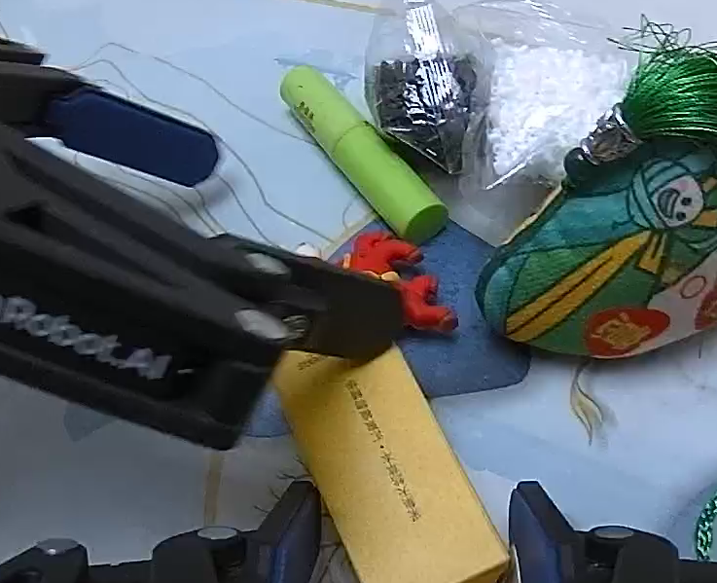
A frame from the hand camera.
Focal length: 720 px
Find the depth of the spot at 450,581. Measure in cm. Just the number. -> 14
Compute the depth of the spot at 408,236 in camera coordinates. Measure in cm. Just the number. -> 21
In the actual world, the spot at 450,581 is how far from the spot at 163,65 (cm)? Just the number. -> 24
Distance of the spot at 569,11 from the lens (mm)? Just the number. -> 271
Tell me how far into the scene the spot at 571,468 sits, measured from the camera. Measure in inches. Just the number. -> 7
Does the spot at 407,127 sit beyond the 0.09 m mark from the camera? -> yep
